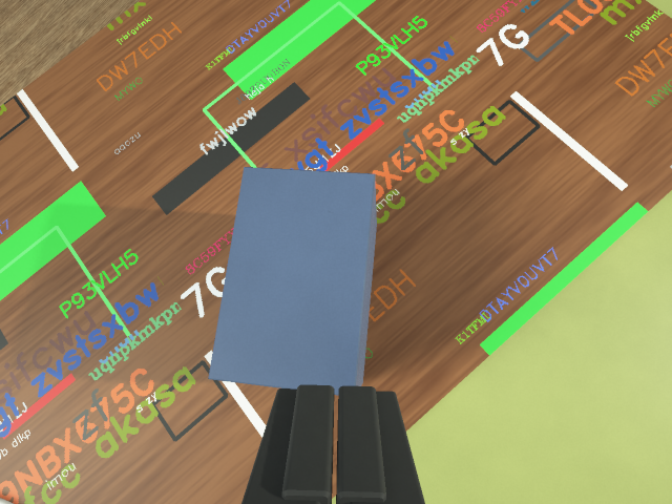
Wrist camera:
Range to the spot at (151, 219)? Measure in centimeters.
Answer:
24.8
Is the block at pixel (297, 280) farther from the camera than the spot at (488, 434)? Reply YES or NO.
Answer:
NO
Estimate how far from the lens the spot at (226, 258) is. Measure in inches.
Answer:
9.3
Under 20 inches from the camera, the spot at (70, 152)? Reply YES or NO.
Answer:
YES
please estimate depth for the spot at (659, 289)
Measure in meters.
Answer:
0.210
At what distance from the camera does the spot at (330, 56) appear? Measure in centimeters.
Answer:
26.2
